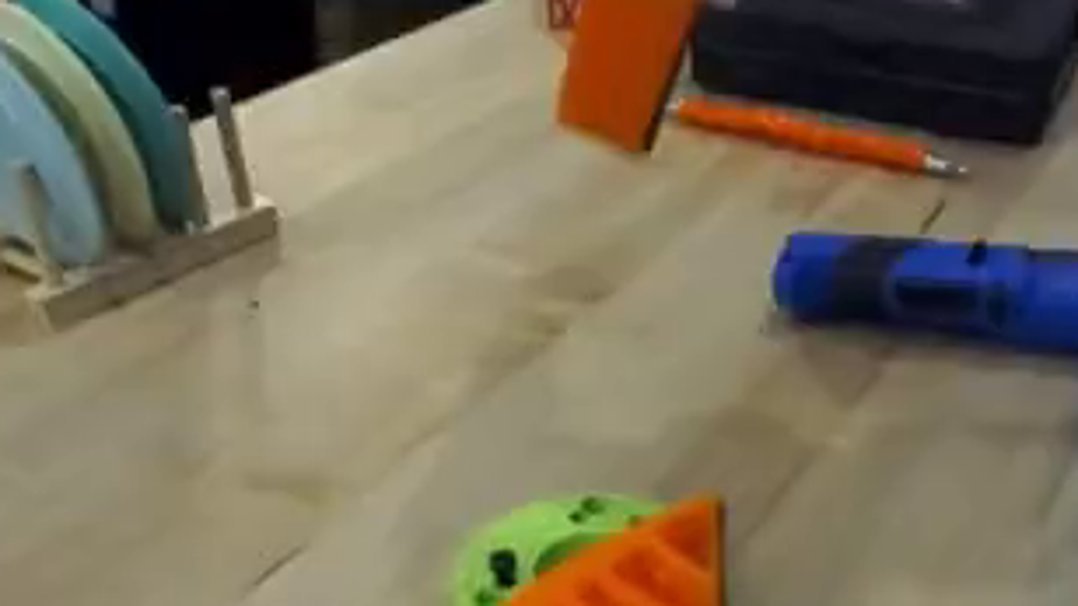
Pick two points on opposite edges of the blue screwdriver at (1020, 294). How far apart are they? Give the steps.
Physical size ≈ 4.4 cm
Edge pixels: (1016, 348), (1024, 247)
Size in pixels = √((1024 - 1016)² + (348 - 247)²) = 101 px
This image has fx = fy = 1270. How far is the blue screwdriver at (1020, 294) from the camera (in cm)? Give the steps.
Depth = focal length · physical size / size in pixels = 1270 · 4.4 / 101 = 55.3 cm
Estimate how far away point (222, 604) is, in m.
0.421
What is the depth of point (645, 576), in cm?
17.6
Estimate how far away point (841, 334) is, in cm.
58.3
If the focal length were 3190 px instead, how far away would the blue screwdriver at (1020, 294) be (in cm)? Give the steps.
Depth = focal length · physical size / size in pixels = 3190 · 4.4 / 101 = 139.0 cm
